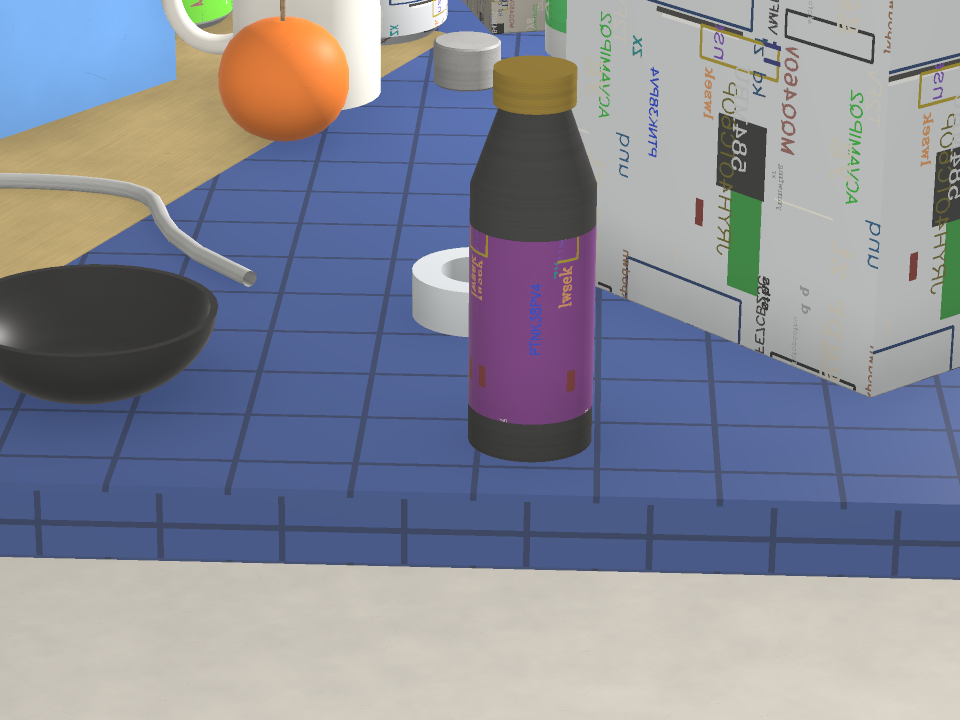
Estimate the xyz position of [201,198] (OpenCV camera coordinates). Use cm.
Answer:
(-12.5, -7.3, 146.5)

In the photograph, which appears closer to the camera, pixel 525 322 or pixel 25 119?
pixel 525 322

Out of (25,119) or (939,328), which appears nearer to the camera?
(939,328)

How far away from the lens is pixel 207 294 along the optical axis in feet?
4.142

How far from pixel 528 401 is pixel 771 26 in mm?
182

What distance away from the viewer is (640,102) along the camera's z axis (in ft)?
4.305

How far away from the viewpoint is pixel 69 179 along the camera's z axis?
146.8 cm

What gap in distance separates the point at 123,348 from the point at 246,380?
0.178ft

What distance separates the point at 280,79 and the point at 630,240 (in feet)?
0.800

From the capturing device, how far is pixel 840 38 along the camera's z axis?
1.217m

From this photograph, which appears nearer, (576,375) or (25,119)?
(576,375)

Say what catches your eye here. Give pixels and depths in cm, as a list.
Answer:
- bowl [100, 325]: 128.8 cm

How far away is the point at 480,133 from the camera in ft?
5.110

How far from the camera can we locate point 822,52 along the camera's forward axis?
4.022ft

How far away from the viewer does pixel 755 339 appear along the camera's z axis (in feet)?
4.239

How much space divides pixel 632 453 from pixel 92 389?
7.97 inches

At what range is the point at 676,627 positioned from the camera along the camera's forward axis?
2836 millimetres

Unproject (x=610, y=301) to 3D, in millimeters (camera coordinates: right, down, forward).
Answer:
(54, -24, 1346)
